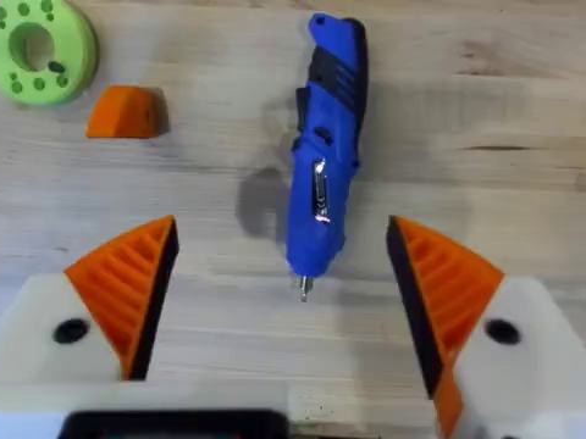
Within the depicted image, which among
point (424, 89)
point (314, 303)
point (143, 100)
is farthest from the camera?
point (314, 303)

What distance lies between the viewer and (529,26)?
35.9 cm

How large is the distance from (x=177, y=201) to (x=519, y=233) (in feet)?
0.98

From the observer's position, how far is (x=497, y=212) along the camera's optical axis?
15.28 inches

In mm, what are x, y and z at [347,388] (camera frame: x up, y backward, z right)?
(-158, -420, 50)

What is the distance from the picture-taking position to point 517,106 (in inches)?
14.61

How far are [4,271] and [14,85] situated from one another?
6.60 inches

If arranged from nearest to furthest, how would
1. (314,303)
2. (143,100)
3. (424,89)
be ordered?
(143,100), (424,89), (314,303)

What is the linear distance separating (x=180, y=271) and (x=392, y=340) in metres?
0.20

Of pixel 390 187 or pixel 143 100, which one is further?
pixel 390 187

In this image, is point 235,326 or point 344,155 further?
point 235,326

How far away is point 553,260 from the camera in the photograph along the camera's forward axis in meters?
0.40

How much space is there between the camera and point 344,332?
41.0cm

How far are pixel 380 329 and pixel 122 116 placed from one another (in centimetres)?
28.1

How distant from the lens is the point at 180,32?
362 mm

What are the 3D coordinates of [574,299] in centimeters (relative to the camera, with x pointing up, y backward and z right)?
(-7.1, -40.2, 24.8)

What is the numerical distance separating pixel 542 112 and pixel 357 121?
0.523 feet

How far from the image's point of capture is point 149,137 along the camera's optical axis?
1.182 ft

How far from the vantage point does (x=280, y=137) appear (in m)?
0.38

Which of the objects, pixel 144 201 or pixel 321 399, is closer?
pixel 144 201

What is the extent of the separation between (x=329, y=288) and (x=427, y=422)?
162mm

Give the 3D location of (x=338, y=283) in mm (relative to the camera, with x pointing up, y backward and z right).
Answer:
(-57, -401, 41)

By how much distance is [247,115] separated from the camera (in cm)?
37.4
